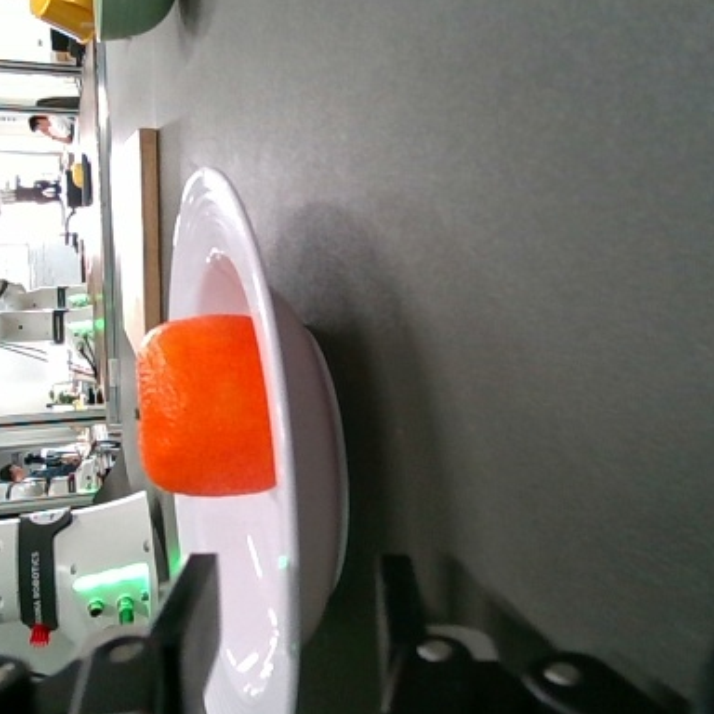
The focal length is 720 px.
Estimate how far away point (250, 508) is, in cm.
29.7
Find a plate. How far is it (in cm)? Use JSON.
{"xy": [255, 562], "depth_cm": 28.4}
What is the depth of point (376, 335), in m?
0.20
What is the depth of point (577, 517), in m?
0.12
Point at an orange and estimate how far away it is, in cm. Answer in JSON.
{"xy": [205, 443], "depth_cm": 23.5}
